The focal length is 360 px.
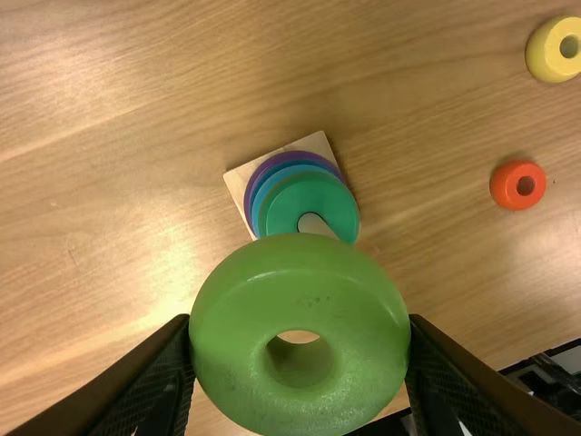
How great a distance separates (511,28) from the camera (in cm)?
28.8

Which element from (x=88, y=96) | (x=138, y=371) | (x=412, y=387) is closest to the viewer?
(x=138, y=371)

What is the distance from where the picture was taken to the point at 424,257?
31.8 centimetres

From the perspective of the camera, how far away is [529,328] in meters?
0.344

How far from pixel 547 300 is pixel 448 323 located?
4.05 inches

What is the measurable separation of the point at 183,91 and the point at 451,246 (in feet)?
0.857

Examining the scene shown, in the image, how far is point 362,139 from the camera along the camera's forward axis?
292mm

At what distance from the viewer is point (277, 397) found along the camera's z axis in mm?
82

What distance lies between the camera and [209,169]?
283 mm

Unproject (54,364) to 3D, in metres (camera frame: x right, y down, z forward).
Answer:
(-0.203, 0.126, 0.299)

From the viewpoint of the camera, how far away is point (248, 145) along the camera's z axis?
283 millimetres

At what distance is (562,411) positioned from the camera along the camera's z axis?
34.2 centimetres

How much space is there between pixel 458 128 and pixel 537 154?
0.262 ft

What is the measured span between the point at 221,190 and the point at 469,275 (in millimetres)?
237

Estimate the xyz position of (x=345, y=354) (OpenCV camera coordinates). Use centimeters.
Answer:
(1.1, 3.1, 7.9)

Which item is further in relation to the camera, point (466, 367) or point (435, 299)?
point (435, 299)

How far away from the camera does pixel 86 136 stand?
268 millimetres

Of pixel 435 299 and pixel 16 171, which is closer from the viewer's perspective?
pixel 16 171

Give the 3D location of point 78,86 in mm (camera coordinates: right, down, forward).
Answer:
(-160, -96, 261)

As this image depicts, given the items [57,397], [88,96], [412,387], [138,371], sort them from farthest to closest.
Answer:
[57,397], [88,96], [412,387], [138,371]

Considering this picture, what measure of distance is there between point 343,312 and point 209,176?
0.229 m

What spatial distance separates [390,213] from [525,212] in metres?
0.128

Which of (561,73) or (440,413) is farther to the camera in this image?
(561,73)
